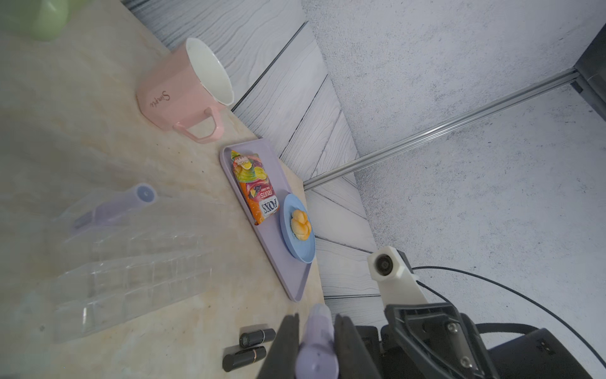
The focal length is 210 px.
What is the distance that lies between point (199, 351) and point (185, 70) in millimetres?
320

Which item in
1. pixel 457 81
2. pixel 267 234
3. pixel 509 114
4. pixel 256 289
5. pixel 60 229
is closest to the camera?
pixel 60 229

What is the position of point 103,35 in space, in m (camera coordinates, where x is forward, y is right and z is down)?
(0.275, -0.267, -0.200)

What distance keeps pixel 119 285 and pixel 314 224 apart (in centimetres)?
68.6

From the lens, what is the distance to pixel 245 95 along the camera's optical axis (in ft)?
1.726

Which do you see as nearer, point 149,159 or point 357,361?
point 357,361

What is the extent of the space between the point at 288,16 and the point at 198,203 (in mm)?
385

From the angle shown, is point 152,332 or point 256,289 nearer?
point 152,332

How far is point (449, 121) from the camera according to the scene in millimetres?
744

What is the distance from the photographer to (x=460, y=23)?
517 millimetres

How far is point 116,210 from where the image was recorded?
163mm

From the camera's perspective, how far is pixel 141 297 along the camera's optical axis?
225mm

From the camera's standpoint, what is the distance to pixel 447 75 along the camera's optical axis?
2.067 feet

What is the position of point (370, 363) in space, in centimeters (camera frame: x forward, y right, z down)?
(6.5, 1.8, 4.6)

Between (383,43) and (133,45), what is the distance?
20.08 inches

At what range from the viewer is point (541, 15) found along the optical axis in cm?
53.1

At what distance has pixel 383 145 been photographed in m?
0.816

